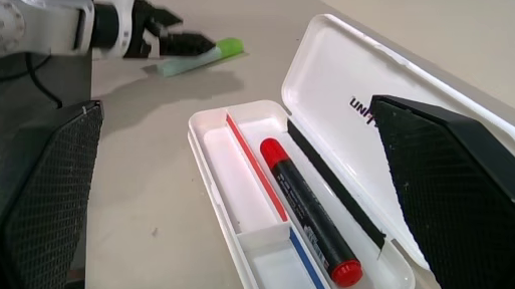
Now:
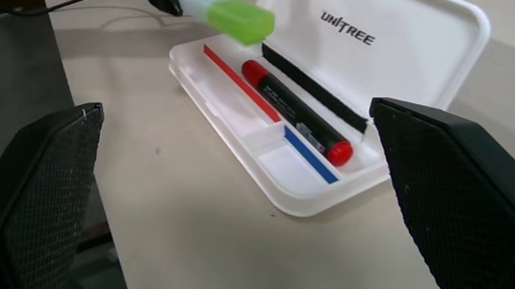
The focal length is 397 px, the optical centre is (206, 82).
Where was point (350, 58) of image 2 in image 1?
[376, 157]
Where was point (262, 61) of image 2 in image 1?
[283, 142]
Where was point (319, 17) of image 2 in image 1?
[348, 103]
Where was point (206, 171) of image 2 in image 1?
[197, 267]
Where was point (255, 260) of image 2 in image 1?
out of view
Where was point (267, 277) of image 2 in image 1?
out of view
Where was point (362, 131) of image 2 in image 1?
[380, 246]
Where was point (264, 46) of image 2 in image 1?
[290, 123]
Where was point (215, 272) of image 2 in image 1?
out of view
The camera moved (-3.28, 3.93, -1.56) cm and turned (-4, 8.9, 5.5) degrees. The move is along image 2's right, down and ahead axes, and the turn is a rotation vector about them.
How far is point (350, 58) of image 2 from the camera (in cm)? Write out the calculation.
Match in image 1: (376, 157)
Lens distortion: small
With the camera's turn undone = (376, 157) rotated by (4, -8.9, -5.5) degrees = (311, 113)
Disparity in y = 113 - 58 = 55 px
Pixels from centre = 113 - 82 = 31 px
Depth = (focal length * move down - pixels from centre * move ahead) / disparity = (397 * 3.93 - 31 * (-1.56)) / 55 = (1560.21 - (-48.36)) / 55 = 1608.57 / 55 = 29.2 cm
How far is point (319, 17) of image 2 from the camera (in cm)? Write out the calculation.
Match in image 1: (348, 103)
Lens distortion: small
With the camera's turn undone = (348, 103) rotated by (4, -8.9, -5.5) degrees = (282, 65)
Disparity in y = 65 - 17 = 48 px
Pixels from centre = 65 - 82 = -17 px
Depth = (focal length * move down - pixels from centre * move ahead) / disparity = (397 * 3.93 - (-17) * (-1.56)) / 48 = (1560.21 - 26.52) / 48 = 1533.69 / 48 = 32.0 cm
